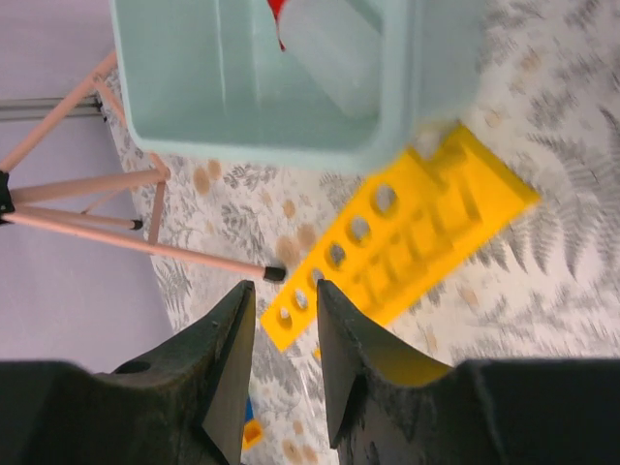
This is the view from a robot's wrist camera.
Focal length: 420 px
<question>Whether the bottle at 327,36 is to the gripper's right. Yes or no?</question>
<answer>yes</answer>
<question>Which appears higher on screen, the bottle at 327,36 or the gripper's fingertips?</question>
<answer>the bottle at 327,36</answer>
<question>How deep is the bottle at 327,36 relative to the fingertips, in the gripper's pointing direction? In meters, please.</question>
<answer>0.238</answer>
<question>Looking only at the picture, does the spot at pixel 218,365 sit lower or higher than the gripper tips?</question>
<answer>lower</answer>
